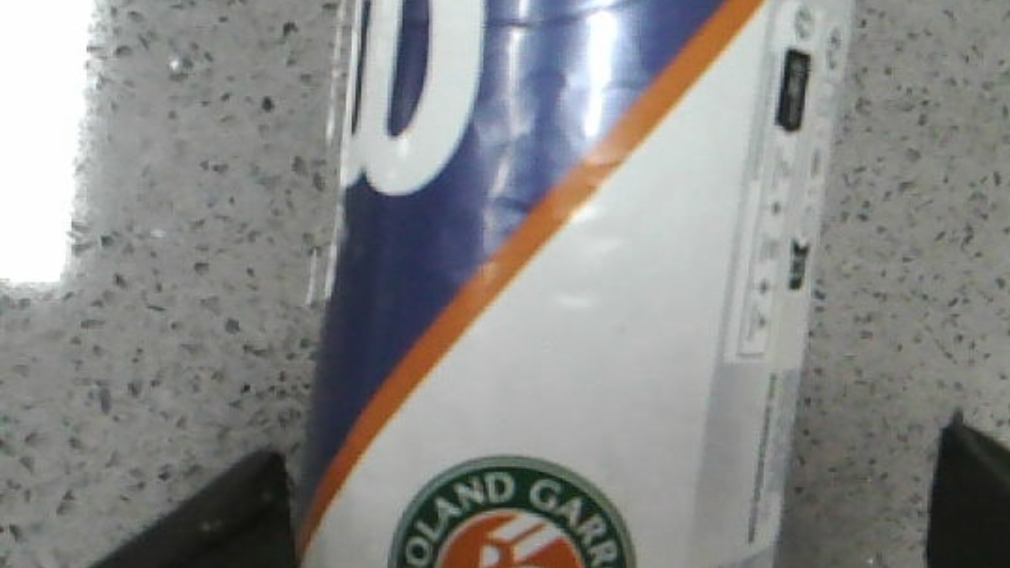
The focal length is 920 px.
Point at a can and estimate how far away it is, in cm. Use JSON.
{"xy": [599, 46], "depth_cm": 9.1}
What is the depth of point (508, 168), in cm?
9.2
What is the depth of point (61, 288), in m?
0.152
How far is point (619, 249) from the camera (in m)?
0.093
